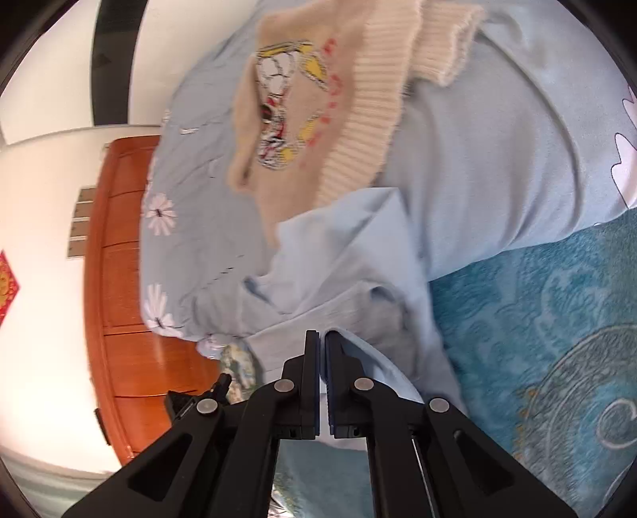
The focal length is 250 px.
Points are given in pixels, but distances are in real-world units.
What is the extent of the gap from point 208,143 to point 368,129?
683mm

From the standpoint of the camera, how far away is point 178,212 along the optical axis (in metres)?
0.655

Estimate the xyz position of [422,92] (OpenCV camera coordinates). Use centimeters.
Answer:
(6.3, -10.9, 10.7)

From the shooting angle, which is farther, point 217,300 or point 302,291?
point 217,300

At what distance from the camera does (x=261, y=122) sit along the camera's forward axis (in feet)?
1.138

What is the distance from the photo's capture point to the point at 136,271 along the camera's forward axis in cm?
80.2

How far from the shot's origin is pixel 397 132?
0.425ft

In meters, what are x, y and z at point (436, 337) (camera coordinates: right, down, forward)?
(0.087, 0.046, 0.160)

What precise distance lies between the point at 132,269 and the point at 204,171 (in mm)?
531

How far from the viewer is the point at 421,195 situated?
129 mm

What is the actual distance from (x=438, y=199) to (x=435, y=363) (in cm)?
11.5

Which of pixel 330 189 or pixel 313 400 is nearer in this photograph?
pixel 313 400

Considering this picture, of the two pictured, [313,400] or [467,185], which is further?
[467,185]

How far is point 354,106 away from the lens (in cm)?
15.5

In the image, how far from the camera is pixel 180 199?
0.655 m

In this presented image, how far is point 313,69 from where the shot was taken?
18.9 centimetres

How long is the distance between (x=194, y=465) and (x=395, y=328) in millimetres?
146

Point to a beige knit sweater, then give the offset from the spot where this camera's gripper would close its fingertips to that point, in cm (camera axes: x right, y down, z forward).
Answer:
(319, 100), offset (0.1, -20.8, 6.9)
